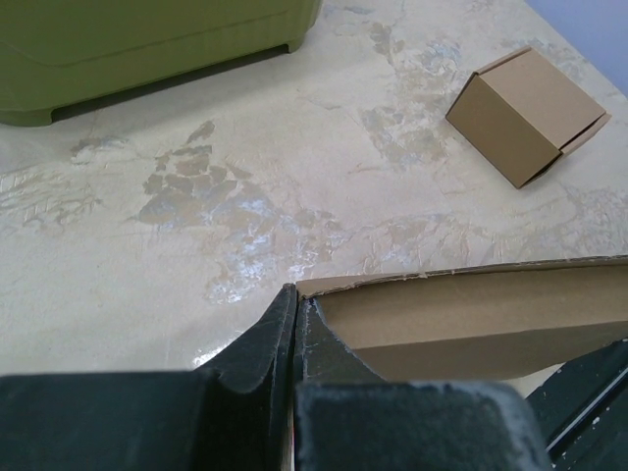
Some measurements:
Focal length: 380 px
Input: Depth reading at the box at (471, 318)? Give it in meters.
Output: roughly 0.17 meters
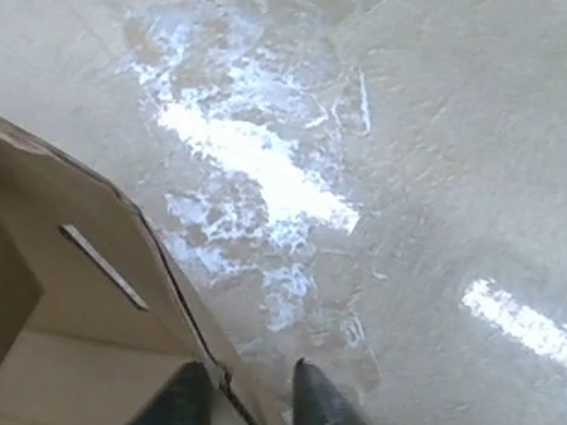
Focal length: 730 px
Input: Depth reading at the glossy table at (518, 116)? Give it in meters.
Output: roughly 0.22 meters
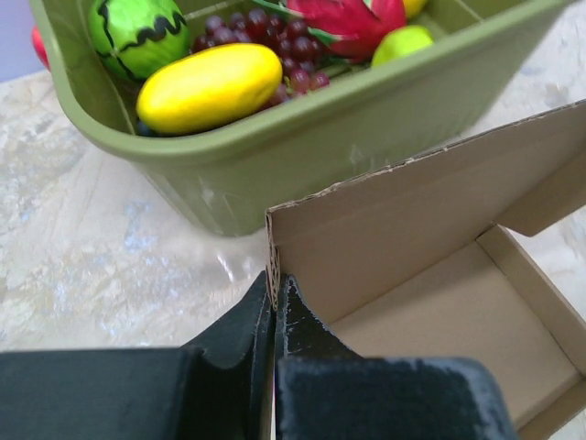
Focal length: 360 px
Input: Depth reading at the point at (244, 39)? Give it in meters.
Output: roughly 0.32 meters
